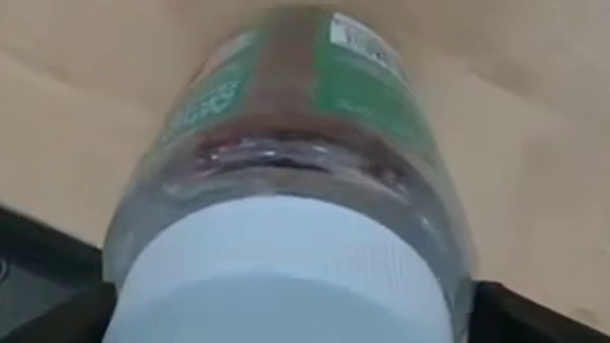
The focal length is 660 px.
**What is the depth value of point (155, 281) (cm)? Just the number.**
8.1

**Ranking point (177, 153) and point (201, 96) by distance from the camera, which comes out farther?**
point (201, 96)

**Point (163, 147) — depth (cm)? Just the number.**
10.8

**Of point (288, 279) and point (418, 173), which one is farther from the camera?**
point (418, 173)

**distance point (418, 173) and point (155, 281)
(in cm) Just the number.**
4.5

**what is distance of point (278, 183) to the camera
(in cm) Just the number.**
8.9

